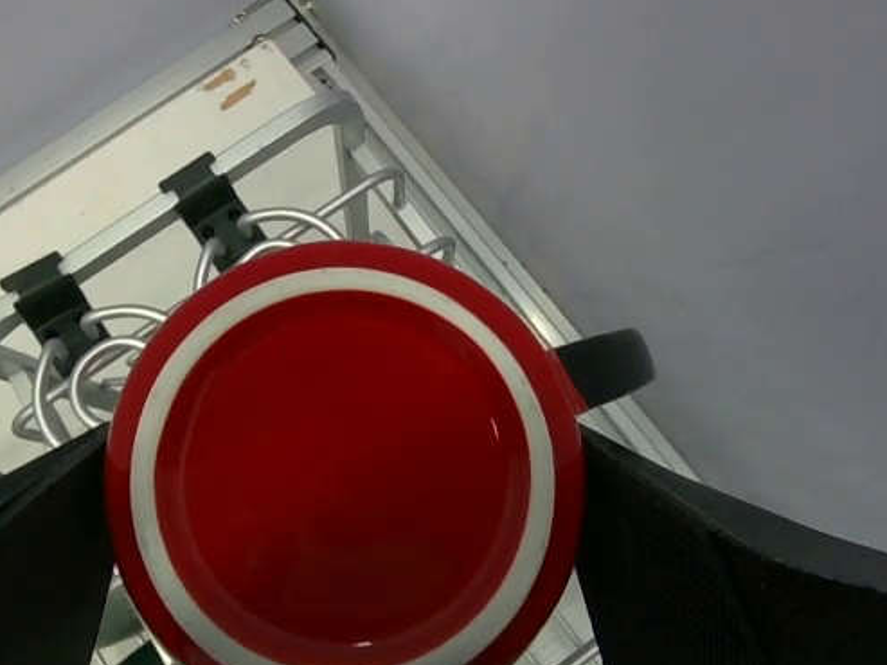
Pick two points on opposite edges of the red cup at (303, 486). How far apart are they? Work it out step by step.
Actual span ≈ 8.0 cm
Endpoints: (107, 486), (583, 486)
Apparent span = 583 - 107 = 476 px
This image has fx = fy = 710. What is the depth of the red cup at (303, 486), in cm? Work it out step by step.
Depth = focal length × actual span / apparent span = 710 × 8.0 / 476 = 11.9 cm
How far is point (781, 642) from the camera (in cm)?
6.4
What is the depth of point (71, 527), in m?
0.11
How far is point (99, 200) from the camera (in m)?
0.49
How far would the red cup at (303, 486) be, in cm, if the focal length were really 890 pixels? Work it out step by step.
Depth = focal length × actual span / apparent span = 890 × 8.0 / 476 = 15.0 cm
